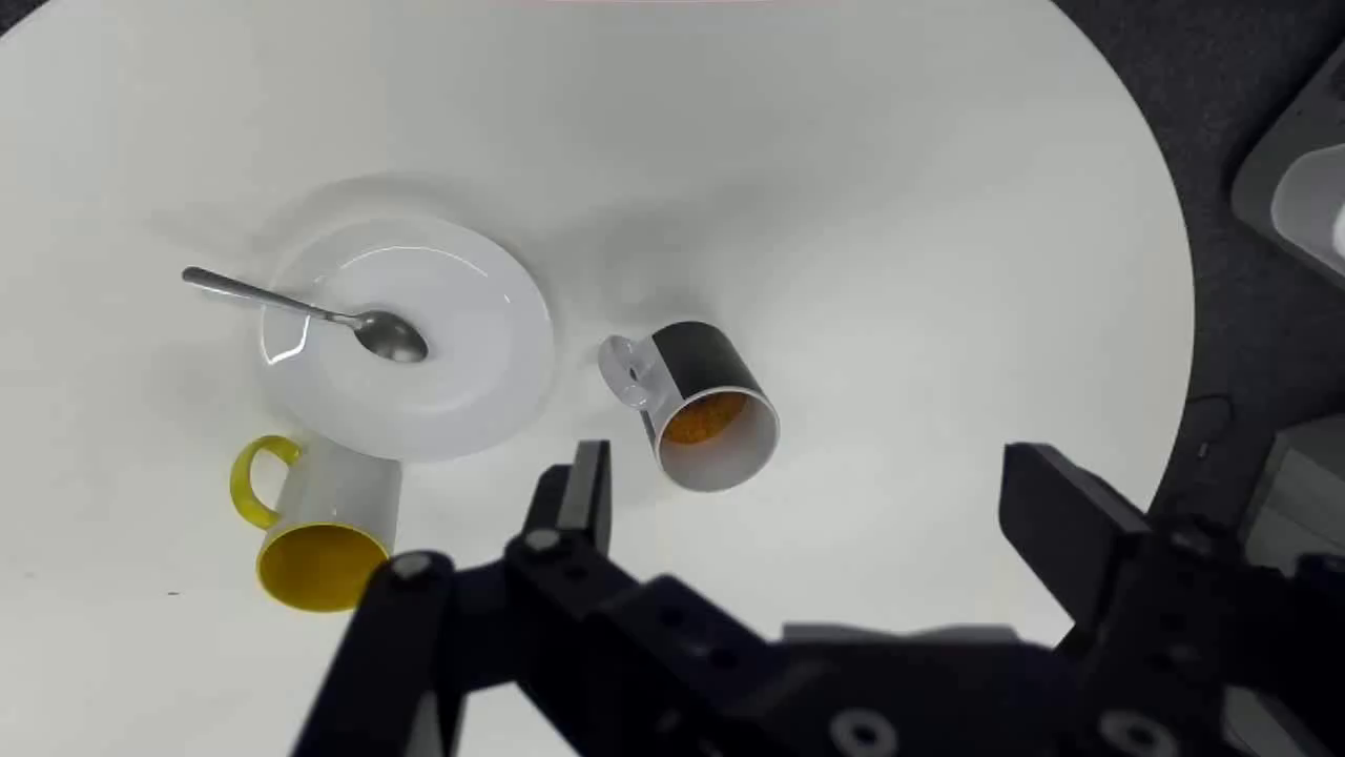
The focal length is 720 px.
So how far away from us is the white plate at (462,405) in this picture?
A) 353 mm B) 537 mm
B
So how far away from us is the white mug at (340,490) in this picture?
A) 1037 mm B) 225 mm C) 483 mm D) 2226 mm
C
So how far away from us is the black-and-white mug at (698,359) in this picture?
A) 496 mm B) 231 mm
A
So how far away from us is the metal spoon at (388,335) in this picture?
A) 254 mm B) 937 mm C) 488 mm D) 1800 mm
C
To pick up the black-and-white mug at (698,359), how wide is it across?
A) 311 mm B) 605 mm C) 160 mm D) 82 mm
D
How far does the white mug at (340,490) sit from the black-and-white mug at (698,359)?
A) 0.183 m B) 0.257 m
B
